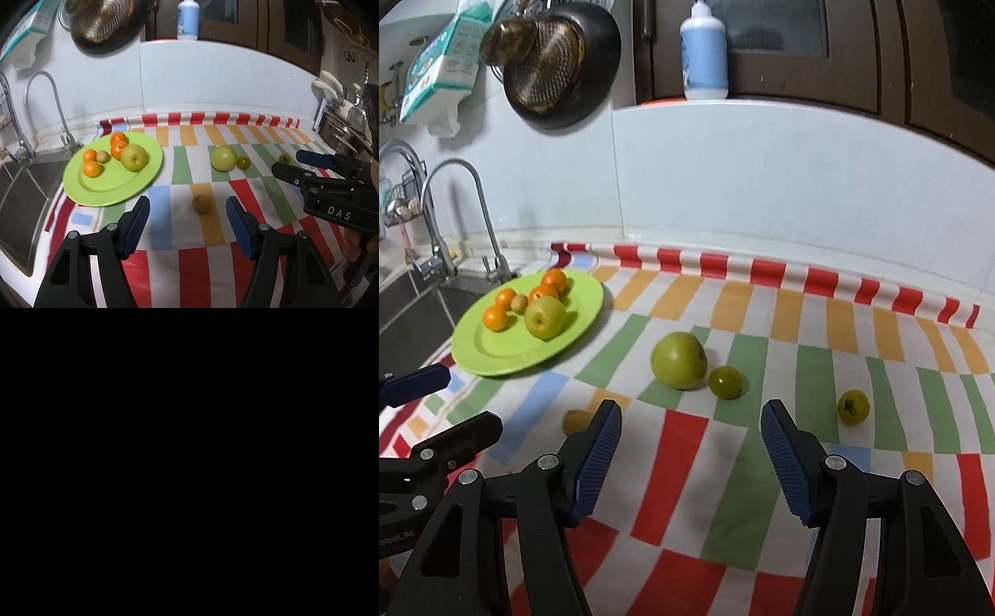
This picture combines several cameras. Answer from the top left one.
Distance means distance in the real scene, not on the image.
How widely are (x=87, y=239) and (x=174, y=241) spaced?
128 mm

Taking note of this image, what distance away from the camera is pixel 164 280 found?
0.411 ft

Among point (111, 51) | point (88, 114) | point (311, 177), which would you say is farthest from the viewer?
point (88, 114)

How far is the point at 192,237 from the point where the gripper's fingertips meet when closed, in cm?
7.9

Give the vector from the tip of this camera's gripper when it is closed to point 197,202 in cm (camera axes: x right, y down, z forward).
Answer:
(1.3, 2.3, 6.5)

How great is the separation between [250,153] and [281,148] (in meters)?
0.115

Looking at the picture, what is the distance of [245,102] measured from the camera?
41.7 centimetres

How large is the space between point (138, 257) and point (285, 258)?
0.198m

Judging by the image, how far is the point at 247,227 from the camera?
0.076 metres

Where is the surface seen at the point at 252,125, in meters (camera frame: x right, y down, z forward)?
(0.215, -0.121, 0.444)

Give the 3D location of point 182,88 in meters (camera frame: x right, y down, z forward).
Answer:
(-0.016, -0.203, 0.373)

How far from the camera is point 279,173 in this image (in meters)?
0.130

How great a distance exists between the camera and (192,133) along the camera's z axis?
382 mm

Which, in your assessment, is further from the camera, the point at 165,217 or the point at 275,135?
the point at 275,135

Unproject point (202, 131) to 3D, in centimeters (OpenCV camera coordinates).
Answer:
(4.2, -8.1, 39.4)

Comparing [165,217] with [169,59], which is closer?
[165,217]

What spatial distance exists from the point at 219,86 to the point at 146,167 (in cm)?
30.9

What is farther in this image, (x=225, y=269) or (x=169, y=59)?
(x=169, y=59)

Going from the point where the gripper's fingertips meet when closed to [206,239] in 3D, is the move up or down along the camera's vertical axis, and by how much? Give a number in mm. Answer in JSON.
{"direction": "down", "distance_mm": 69}

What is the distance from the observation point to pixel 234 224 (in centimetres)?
9.3

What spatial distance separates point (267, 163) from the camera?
0.292 m

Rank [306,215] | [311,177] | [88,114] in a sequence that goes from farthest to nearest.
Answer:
[88,114], [306,215], [311,177]

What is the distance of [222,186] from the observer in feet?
0.796

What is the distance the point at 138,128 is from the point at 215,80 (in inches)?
10.35

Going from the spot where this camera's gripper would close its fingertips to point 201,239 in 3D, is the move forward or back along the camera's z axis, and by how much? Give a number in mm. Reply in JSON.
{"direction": "forward", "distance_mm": 40}

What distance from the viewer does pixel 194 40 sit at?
0.292 m

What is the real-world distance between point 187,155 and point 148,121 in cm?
17.9
